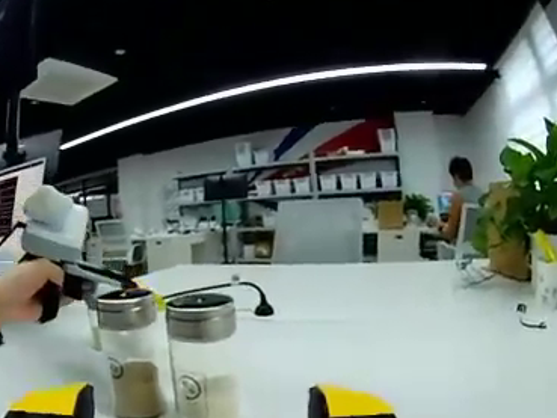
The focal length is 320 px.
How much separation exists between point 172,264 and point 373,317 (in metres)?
3.360

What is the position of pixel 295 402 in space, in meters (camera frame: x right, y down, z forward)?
(0.026, 0.189, 0.277)

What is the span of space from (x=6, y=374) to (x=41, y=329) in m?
0.203

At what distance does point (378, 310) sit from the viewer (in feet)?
1.845

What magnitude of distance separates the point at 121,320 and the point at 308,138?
5.422m

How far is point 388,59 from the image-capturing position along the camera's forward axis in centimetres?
371.4

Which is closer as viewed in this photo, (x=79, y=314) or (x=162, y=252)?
(x=79, y=314)

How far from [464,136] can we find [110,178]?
6291 mm

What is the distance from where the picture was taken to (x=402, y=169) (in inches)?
189.75

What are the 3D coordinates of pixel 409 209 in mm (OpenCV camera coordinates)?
(1316, -29, 2988)

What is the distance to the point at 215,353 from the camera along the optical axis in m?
0.211

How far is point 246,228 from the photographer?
17.281ft

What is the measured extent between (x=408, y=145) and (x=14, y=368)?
5.341 metres

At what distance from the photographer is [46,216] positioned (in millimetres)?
251

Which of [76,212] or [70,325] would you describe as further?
[70,325]

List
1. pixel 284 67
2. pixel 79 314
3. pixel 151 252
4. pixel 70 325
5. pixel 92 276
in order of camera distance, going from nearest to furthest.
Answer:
pixel 92 276
pixel 70 325
pixel 79 314
pixel 151 252
pixel 284 67

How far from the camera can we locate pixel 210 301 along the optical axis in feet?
0.761

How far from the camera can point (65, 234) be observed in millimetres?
269

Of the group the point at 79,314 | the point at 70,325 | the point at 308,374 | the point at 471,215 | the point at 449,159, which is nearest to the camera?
the point at 308,374

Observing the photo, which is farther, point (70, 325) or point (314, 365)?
point (70, 325)

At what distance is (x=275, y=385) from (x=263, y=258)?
516.5 centimetres

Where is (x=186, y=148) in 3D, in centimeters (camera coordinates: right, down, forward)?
(-167.4, -115.1, 570.3)

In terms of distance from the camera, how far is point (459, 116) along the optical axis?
4.555 metres
